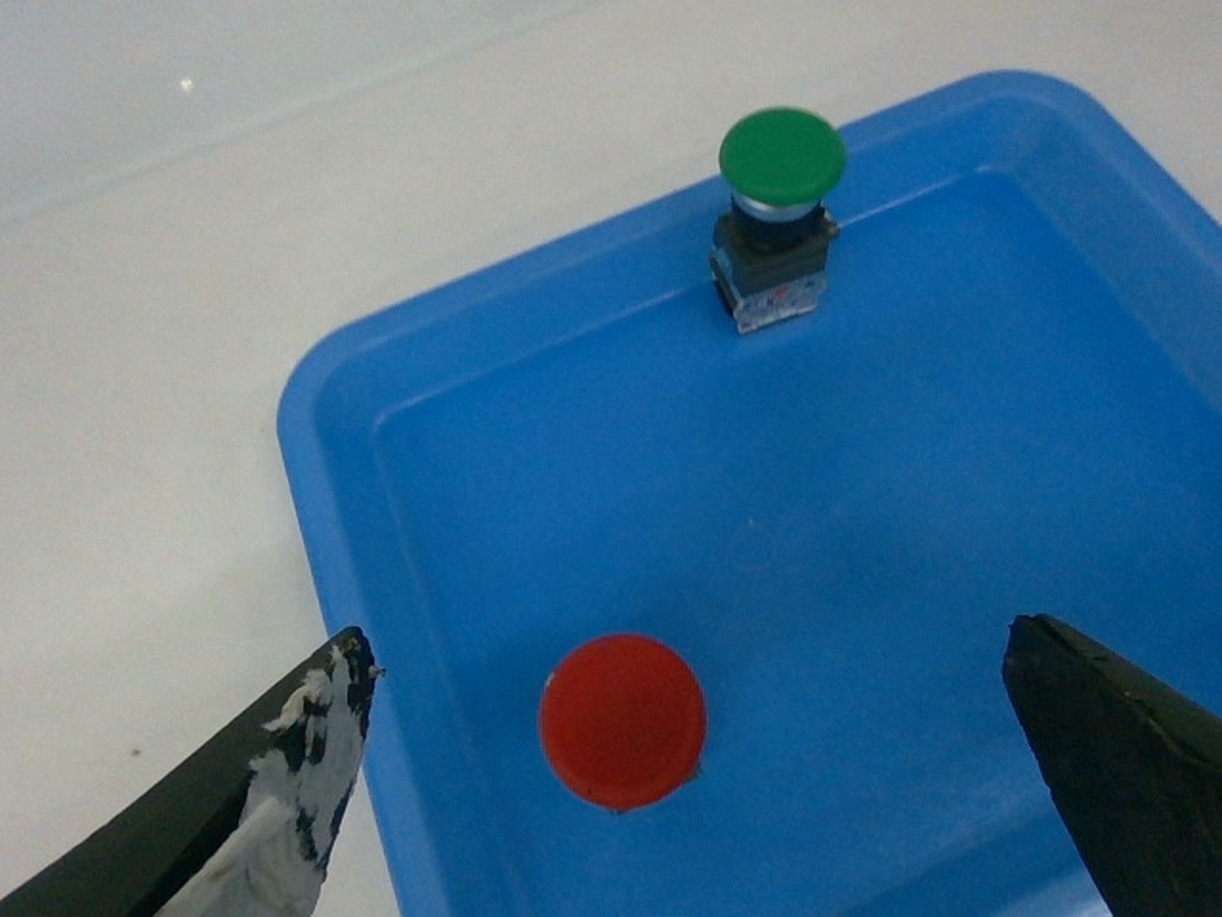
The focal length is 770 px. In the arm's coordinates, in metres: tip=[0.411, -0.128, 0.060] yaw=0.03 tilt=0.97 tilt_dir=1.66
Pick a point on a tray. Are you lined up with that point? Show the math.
Tray: pixel (344, 459)
Where the gripper would land if it went straight down: (705, 726)
Gap right in the image: about -0.120 m
Gap up in the image: about 0.099 m
Image right, in the arm's axes = (cos(yaw), sin(yaw)) = (cos(0.03), sin(0.03)) = (1.000, 0.030)
Image up, in the arm's axes = (-sin(yaw), cos(yaw)) = (-0.030, 1.000)
Move = gap right * image right + gap up * image up = -0.120 * (1.000, 0.030) + 0.099 * (-0.030, 1.000) = (-0.123, 0.095) m
Target = tip + move = (0.411, -0.128) + (-0.123, 0.095) = (0.288, -0.033) m
Distance to move = sqrt((-0.123)^2 + 0.095^2) = 0.155 m
Lined up (within 0.02 m)? 0.155 >= 0.02, so no
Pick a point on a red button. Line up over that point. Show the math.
Red button: pixel (623, 721)
Where the gripper would land if it went straight down: (705, 726)
Gap right in the image: about -0.018 m
Gap up in the image: about 0.002 m
Image right, in the arm's axes = (cos(yaw), sin(yaw)) = (cos(0.03), sin(0.03)) = (1.000, 0.030)
Image up, in the arm's axes = (-sin(yaw), cos(yaw)) = (-0.030, 1.000)
Move = gap right * image right + gap up * image up = -0.018 * (1.000, 0.030) + 0.002 * (-0.030, 1.000) = (-0.018, 0.001) m
Target = tip + move = (0.411, -0.128) + (-0.018, 0.001) = (0.393, -0.127) m
Distance to move = sqrt((-0.018)^2 + 0.001^2) = 0.018 m
Lined up before the move (within 0.02 m)? 0.018 < 0.02, so yes
